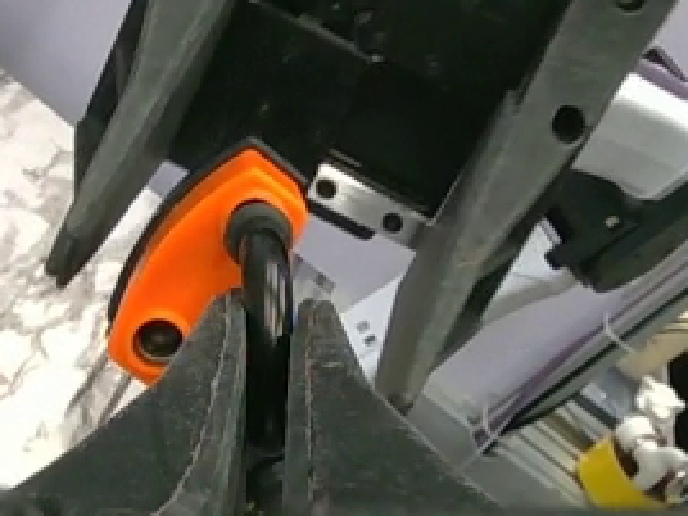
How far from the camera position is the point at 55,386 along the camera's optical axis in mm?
735

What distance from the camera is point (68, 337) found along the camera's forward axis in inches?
30.30

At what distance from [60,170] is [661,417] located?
748 mm

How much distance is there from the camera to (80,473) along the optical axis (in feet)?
0.275

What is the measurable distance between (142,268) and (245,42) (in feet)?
0.301

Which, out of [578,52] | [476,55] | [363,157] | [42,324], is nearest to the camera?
[578,52]

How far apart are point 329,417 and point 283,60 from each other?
0.166 meters

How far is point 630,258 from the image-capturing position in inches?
23.07

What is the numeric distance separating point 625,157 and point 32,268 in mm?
478

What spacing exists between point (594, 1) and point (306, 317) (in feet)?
0.412

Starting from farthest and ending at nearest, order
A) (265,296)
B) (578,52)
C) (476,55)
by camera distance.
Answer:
(476,55) → (578,52) → (265,296)

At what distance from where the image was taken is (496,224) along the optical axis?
213 mm

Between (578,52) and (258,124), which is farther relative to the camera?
(258,124)

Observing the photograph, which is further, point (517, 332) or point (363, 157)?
point (517, 332)

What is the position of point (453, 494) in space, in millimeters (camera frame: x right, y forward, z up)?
(8, 80, -18)

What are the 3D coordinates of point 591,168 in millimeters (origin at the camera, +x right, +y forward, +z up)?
(128, 523, 47)

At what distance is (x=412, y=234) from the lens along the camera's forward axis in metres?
0.268

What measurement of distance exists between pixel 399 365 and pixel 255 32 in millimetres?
97

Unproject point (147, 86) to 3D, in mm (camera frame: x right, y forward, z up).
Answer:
(-40, 200, 35)

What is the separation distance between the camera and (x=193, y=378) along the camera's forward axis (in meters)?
0.109

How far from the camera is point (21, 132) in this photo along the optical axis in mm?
871

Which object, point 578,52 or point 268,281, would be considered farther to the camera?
point 578,52

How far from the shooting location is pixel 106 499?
78mm
